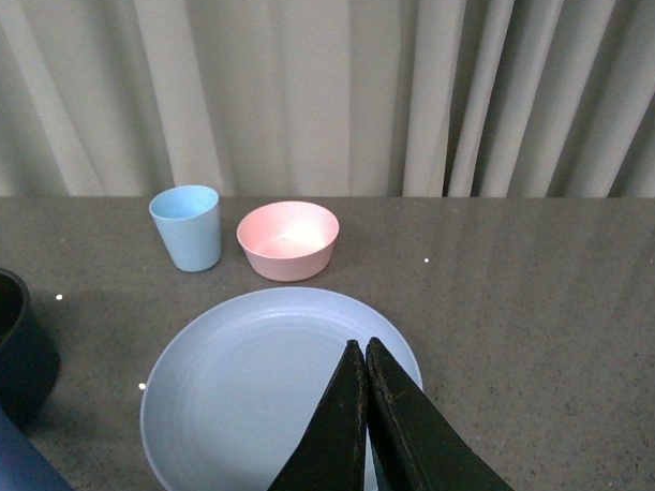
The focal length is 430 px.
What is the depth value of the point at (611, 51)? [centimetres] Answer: The point at (611, 51) sits about 55.4 cm away.
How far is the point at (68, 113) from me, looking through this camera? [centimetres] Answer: Close to 57.8 cm.
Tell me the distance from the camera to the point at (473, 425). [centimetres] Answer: It's 34.1 cm away.
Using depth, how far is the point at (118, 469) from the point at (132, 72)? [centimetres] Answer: I get 49.4 cm.
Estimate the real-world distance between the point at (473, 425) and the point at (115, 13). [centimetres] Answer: Roughly 61.2 cm in a straight line.
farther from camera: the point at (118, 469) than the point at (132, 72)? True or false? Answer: False
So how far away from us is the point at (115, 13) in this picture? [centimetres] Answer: The camera is 53.5 cm from the point at (115, 13).
